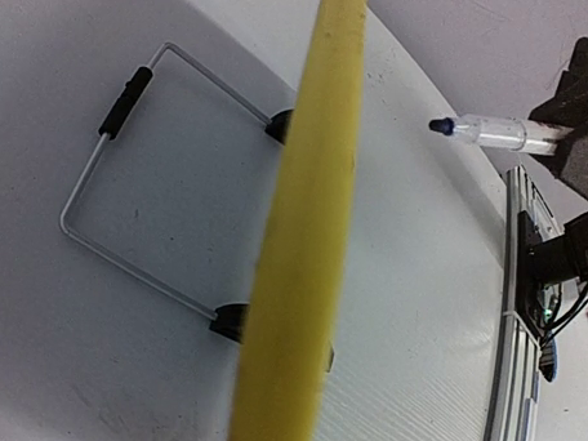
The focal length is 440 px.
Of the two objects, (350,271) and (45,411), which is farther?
(350,271)

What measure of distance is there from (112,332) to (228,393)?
0.242 feet

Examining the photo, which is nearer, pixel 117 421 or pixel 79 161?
pixel 117 421

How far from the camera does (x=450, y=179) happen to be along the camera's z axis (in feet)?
1.675

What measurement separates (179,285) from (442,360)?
254mm

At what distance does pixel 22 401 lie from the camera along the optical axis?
0.515 feet

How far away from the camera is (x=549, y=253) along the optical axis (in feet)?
1.711

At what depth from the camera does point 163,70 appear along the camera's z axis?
0.931ft

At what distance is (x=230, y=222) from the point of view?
27.3 centimetres

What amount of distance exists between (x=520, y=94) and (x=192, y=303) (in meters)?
0.580

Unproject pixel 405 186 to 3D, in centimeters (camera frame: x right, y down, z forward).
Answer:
(11.1, -3.5, 42.8)

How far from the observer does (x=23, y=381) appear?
6.35 inches

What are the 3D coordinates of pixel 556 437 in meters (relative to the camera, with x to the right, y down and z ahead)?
(0.365, 0.289, 0.477)

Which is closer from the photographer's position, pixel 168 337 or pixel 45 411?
pixel 45 411

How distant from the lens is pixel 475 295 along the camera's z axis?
449 millimetres

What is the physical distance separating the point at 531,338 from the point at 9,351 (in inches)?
21.50

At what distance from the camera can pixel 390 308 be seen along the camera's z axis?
1.123 feet
